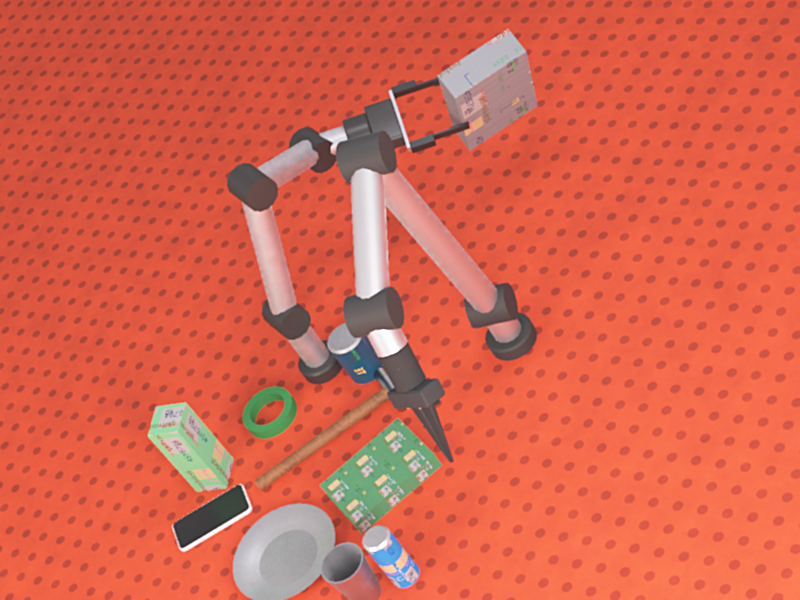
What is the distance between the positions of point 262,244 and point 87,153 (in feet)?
3.79

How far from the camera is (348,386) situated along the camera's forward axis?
421.2cm

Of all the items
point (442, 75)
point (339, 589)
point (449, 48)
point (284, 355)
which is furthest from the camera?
point (449, 48)

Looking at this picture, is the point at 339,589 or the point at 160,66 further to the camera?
the point at 160,66

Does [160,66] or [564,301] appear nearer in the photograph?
[564,301]

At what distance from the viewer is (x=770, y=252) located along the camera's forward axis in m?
3.96

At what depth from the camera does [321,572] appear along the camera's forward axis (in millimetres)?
3805

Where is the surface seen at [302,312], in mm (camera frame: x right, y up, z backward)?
(-186, -24, -4127)

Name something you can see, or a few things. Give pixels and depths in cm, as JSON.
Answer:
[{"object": "hammer", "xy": [329, 432], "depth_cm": 412.3}, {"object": "can", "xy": [391, 556], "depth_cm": 376.9}]

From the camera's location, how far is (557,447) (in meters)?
3.89

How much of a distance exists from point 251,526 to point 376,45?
1.26 m

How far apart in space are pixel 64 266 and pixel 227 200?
1.346 feet

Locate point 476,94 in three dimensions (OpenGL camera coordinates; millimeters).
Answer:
(144, 387, -4081)

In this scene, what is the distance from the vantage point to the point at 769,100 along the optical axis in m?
4.20

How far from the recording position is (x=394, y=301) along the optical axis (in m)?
3.58

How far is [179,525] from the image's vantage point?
4.16m

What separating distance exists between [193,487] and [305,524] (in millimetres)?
289

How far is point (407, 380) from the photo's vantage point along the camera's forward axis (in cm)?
359.4
